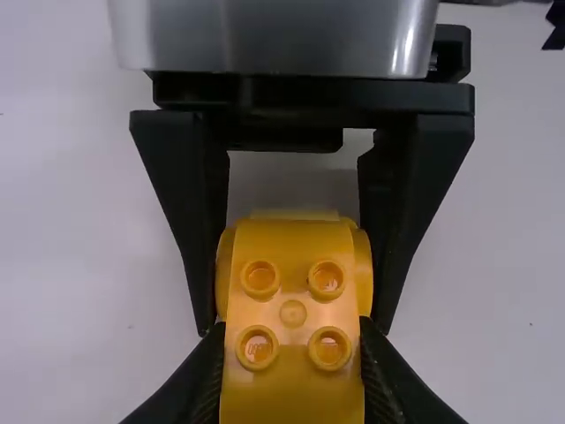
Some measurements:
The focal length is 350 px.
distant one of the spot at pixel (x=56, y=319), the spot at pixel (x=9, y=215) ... the spot at pixel (x=9, y=215)
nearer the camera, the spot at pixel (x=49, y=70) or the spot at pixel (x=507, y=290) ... the spot at pixel (x=507, y=290)
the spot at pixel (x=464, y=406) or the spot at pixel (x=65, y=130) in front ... the spot at pixel (x=464, y=406)
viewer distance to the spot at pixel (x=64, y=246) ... 0.16m
